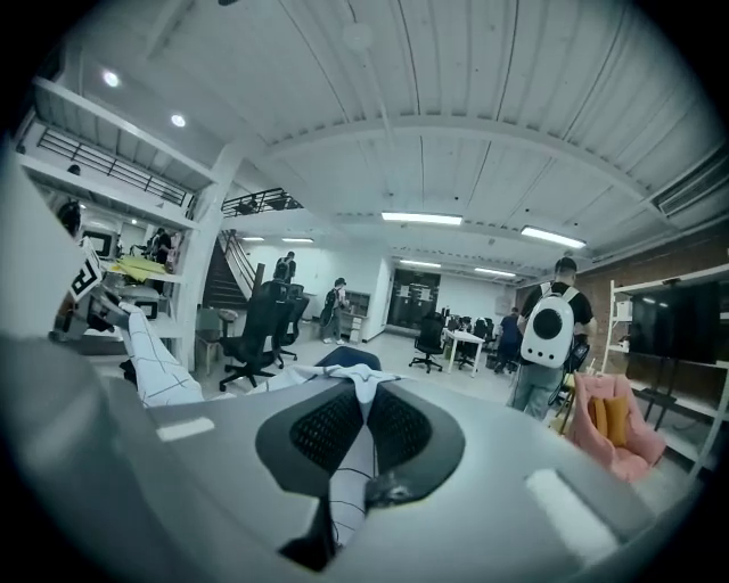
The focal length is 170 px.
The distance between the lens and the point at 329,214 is 3.4 metres.
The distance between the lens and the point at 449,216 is 2.1 metres.
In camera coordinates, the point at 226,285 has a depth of 3.8 metres.
